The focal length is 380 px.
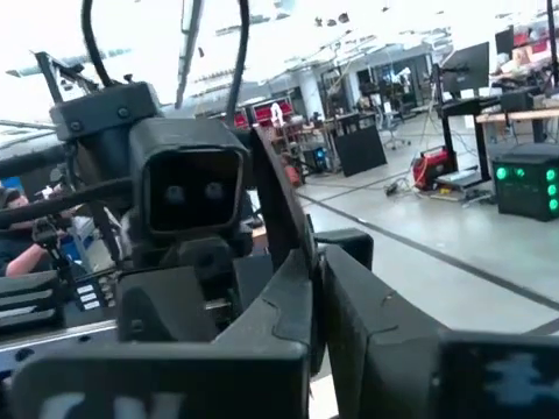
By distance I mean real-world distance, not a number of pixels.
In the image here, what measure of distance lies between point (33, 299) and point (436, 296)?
2593mm

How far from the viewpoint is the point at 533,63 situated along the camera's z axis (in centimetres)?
347.2

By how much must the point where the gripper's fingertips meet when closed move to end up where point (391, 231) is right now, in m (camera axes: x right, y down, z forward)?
(1.088, 0.191, 3.624)

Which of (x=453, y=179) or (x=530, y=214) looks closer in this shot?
(x=530, y=214)

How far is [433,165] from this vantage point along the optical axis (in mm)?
4650

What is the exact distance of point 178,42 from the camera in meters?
4.887

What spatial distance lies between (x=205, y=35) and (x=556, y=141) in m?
4.179

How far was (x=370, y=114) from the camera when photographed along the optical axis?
216.02 inches

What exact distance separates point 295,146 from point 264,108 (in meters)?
0.732

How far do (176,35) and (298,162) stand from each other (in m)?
2.451

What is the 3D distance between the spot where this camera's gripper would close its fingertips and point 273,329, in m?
0.048

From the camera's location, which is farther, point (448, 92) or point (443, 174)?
point (443, 174)

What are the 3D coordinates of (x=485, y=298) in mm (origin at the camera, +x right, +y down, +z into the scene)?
(1226, 532, 2283)

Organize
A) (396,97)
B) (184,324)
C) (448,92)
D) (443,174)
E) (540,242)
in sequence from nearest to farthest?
1. (184,324)
2. (540,242)
3. (448,92)
4. (443,174)
5. (396,97)

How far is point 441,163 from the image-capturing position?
15.230 ft

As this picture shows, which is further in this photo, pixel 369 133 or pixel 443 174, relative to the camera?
pixel 369 133

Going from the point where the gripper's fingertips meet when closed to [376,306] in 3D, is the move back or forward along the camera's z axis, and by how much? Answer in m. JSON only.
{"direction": "back", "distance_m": 0.039}

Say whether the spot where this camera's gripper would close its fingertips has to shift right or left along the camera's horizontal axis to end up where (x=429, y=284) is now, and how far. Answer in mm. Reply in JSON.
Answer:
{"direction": "right", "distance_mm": 1013}

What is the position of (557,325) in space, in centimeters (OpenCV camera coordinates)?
(138.7, 57.9, 191.4)

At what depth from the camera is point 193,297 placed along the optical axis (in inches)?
5.62

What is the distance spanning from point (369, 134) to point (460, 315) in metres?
3.897

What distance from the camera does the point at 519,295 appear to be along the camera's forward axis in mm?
2229

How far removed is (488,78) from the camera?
3673 millimetres

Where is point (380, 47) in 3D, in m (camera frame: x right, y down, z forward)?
(1.408, -2.280, 5.310)

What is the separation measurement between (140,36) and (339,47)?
105.37 inches

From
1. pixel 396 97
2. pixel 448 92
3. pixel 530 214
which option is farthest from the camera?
pixel 396 97

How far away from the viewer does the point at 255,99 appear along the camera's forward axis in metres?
5.447
